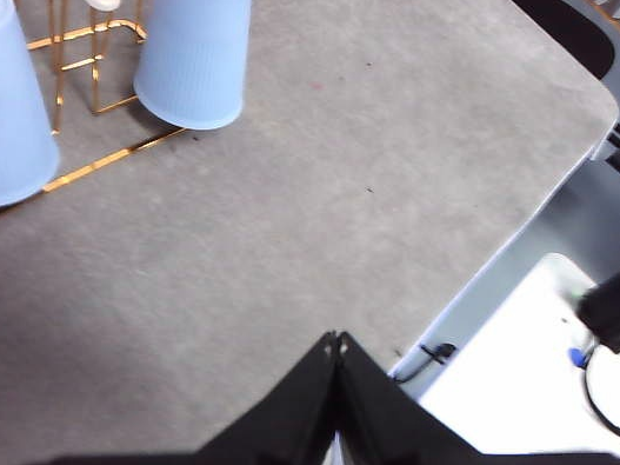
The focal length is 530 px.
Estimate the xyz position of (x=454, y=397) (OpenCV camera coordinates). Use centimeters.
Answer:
(11.6, 13.3, 42.3)

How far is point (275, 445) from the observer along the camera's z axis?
0.263 feet

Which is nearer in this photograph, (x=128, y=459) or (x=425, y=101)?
(x=128, y=459)

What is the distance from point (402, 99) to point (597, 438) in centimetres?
38.7

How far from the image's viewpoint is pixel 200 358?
14.55 inches

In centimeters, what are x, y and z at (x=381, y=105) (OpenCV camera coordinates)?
(7.8, -13.8, 58.0)

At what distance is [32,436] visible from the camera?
1.031 ft

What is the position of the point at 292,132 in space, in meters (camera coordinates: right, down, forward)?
(-0.017, -0.096, 0.514)

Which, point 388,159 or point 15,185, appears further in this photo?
point 388,159

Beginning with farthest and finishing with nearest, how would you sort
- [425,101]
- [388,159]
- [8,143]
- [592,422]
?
[425,101]
[388,159]
[592,422]
[8,143]

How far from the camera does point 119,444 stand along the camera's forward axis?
32.6cm

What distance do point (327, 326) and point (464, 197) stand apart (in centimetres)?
22.4

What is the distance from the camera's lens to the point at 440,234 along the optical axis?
0.506 metres

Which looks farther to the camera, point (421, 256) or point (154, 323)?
point (421, 256)

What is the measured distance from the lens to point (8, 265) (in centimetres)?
36.6

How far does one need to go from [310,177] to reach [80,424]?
271 mm

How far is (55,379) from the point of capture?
0.335 metres

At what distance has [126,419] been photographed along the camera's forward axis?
0.334 metres

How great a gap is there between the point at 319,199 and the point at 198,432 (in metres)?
0.223

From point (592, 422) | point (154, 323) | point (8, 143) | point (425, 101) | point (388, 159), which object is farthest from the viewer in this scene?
point (425, 101)

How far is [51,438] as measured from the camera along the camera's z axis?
1.040 feet

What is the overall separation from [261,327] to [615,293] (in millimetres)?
331

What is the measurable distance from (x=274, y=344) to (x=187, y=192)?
0.143m
